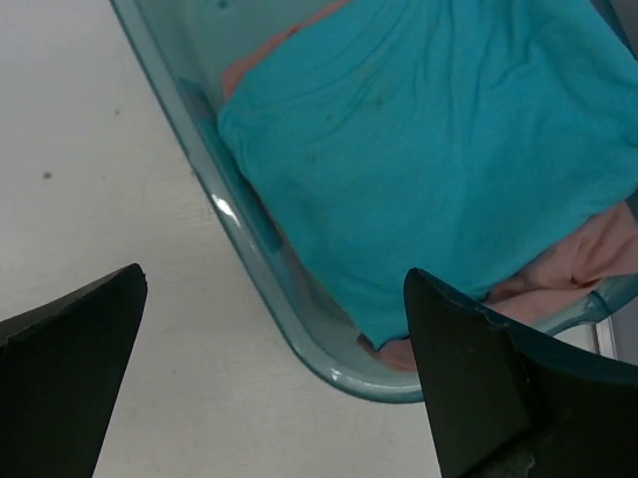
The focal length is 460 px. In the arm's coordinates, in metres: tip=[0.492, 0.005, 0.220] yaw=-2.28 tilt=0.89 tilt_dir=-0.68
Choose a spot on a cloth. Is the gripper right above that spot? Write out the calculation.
Cloth: at (402, 133)
Going straight down, the gripper lands at: (291, 252)
Gap right in the picture ≈ 0.075 m
Gap up in the picture ≈ 0.082 m
Picture right, in the arm's axes = (cos(yaw), sin(yaw)) = (cos(-2.28), sin(-2.28)) = (-0.651, -0.759)
Picture up, in the arm's axes = (-sin(yaw), cos(yaw)) = (0.759, -0.651)
Move = gap right × picture right + gap up × picture up = 0.075 × (-0.651, -0.759) + 0.082 × (0.759, -0.651) = (0.013, -0.110) m
Goal = tip + move = (0.492, 0.005) + (0.013, -0.110) = (0.505, -0.105) m
Length of the move = √(0.013² + (-0.110)²) = 0.111 m
Lined up (within 0.02 m)? 0.111 ≥ 0.02, so no
